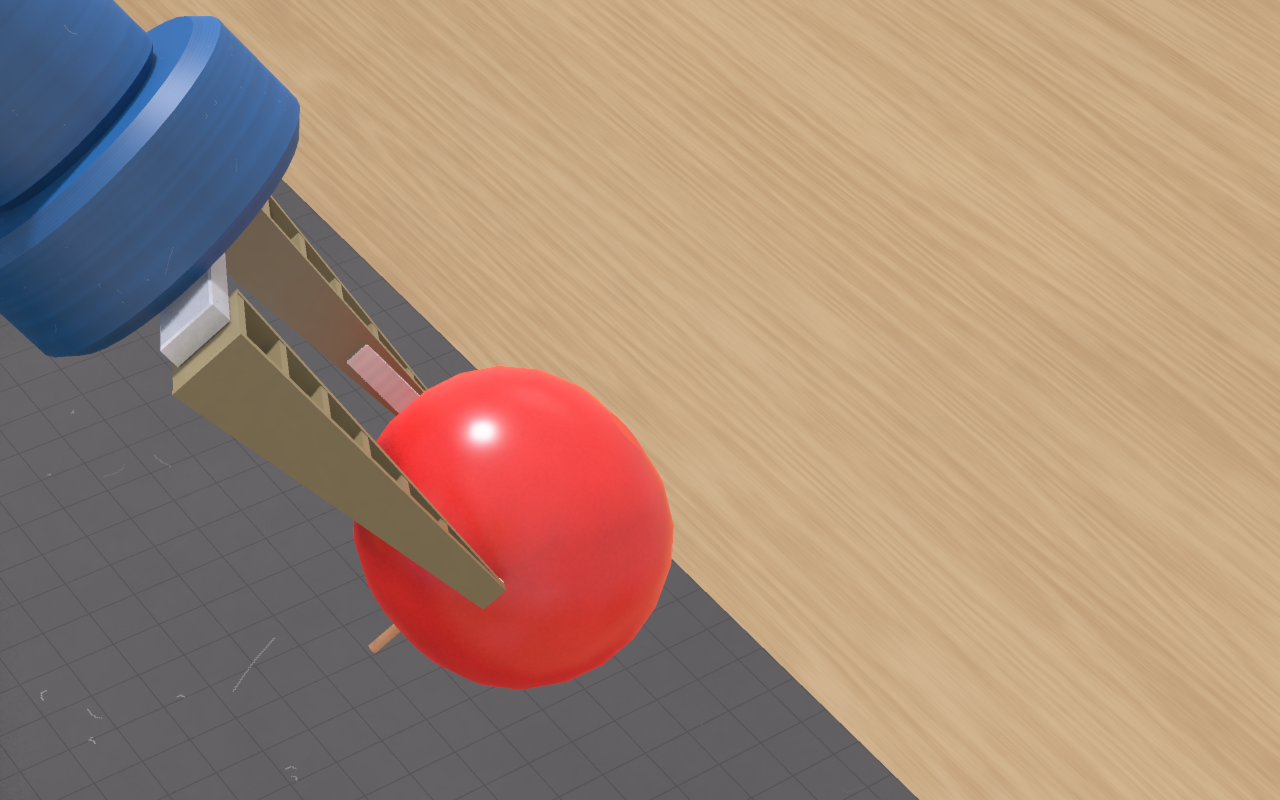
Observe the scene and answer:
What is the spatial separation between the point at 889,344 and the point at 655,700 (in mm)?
1643

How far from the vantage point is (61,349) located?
1.981 feet

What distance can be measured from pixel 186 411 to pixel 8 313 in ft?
1.199

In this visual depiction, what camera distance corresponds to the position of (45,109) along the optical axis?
0.583m

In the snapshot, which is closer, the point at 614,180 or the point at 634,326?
the point at 634,326

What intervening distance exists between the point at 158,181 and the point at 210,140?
15 mm

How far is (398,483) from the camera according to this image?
0.602 m

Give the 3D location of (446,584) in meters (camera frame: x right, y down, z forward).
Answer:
(-0.043, 0.041, 0.632)

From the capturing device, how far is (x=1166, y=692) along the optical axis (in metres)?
2.190

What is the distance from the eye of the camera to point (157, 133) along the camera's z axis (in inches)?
22.84

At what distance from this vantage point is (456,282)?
2532 millimetres

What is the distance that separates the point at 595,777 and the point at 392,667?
3.03 inches

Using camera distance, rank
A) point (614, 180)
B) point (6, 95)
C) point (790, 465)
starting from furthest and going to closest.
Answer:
point (614, 180)
point (790, 465)
point (6, 95)

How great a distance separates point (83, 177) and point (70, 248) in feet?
0.049

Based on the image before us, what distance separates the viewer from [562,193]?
8.675 feet

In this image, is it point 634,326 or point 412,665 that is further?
point 634,326

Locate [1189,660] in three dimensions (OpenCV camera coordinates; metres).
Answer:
(0.433, 0.205, 2.218)

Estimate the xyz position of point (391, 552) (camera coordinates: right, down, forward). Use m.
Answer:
(-0.056, 0.035, 0.639)

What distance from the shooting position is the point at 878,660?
2198 millimetres

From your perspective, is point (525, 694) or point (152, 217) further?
point (525, 694)

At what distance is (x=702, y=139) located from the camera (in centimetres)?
272.4

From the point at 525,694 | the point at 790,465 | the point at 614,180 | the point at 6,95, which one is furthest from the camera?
the point at 614,180

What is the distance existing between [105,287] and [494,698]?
0.316 metres
